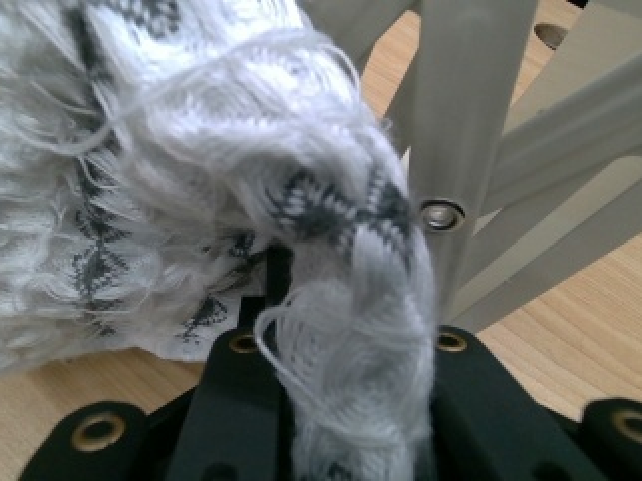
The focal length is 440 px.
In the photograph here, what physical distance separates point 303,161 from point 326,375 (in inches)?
1.22

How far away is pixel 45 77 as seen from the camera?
6.6 centimetres

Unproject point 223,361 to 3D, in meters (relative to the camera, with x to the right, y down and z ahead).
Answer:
(-0.016, 0.020, 0.072)

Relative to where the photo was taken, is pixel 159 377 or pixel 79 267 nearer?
pixel 79 267

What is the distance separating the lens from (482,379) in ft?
0.23

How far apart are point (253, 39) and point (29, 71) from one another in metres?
0.04

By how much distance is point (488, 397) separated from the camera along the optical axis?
0.07 metres

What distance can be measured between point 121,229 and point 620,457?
8.4 cm

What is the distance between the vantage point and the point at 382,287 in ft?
0.19

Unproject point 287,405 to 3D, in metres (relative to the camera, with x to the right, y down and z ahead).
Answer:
(-0.005, 0.025, 0.067)

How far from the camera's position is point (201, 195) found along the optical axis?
0.07 meters

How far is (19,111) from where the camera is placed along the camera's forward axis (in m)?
0.07

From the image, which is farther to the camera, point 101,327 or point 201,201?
point 101,327

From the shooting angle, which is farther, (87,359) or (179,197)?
(87,359)

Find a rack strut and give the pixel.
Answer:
(464, 121)

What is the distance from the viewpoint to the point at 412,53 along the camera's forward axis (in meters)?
0.30

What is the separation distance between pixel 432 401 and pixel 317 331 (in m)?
0.02

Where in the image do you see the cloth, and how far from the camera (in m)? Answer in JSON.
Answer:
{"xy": [163, 171], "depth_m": 0.065}

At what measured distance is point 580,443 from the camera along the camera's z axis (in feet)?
0.21
